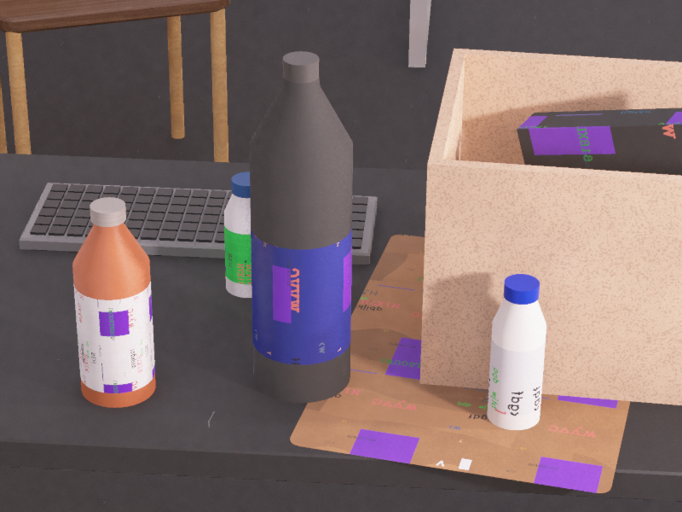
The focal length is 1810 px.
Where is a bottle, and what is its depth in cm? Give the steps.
Location: (113, 311)
Edges: (107, 197), (118, 407)
Size in the image = √((118 − 107)² + (407 − 197)²) = 210 px
True size ≈ 19.0 cm
Depth = focal length × true size / size in the image = 1810 × 19.0 / 210 = 163.8 cm
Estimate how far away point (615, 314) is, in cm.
157.8
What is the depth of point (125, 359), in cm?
158.1
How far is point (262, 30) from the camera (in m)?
4.437
